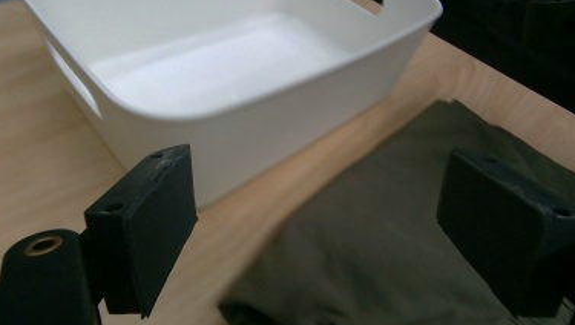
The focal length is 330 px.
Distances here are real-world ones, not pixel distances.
| Euclidean distance pixel 308,264 to pixel 229,23 | 11 in |
| pixel 229,23 camera depth | 14 in |
| pixel 82,46 depth estimate | 11 in |
| Distance (pixel 437,282, pixel 261,120) | 5 in |
| pixel 19,296 depth (from camera) | 2 in |
| pixel 437,282 distance to camera | 7 in |
